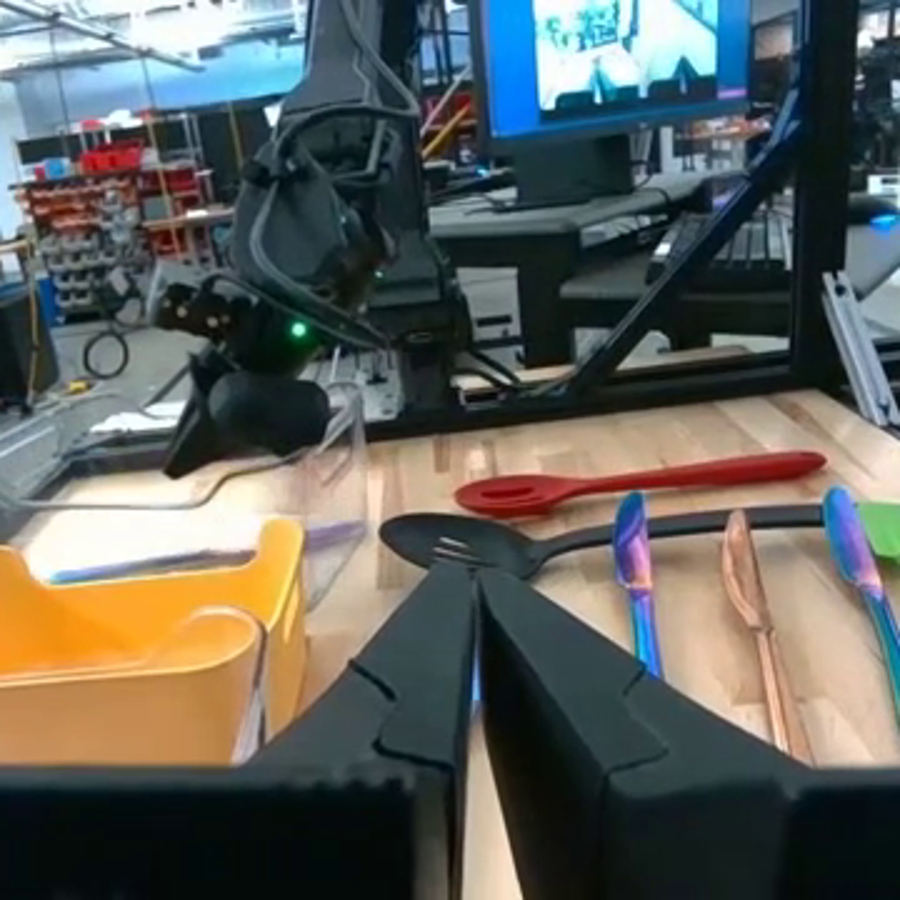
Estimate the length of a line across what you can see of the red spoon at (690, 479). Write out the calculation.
Actual size ≈ 24.9 cm
Opposite edges: (458, 500), (817, 469)
Size in the image = √((817 - 458)² + (500 - 469)²) = 360 px
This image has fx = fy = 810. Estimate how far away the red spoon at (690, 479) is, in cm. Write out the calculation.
Depth = focal length × actual size / size in the image = 810 × 24.9 / 360 = 56.0 cm
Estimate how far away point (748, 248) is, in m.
0.82
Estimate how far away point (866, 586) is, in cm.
41.3
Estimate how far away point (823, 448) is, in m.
0.60
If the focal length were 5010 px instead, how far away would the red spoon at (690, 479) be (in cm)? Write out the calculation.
Depth = focal length × actual size / size in the image = 5010 × 24.9 / 360 = 346.5 cm
